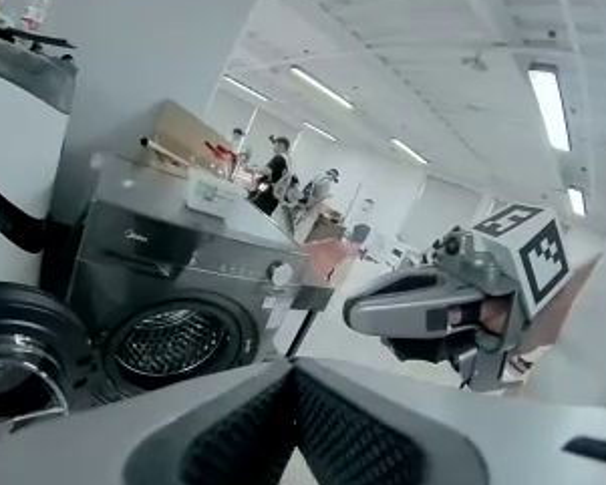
Work out how far the spot at [456, 125] is from the camera's viewpoint. Answer in m.
Answer: 3.60 meters
Compute the depth of the spot at [325, 147] in camera coordinates. Answer in m.
Answer: 5.44 meters
So how far away from us is the spot at [53, 129] in this picture? Answer in m.
Answer: 0.56 meters
From this vantage point, how far off is the spot at [532, 168]? Answer in m.
Answer: 3.45 meters
What depth does the camera see the spot at [204, 224] at? Answer in m.
Answer: 0.70 meters
Distance of the spot at [347, 63] from the lens? Answer in m.
Answer: 3.20 meters
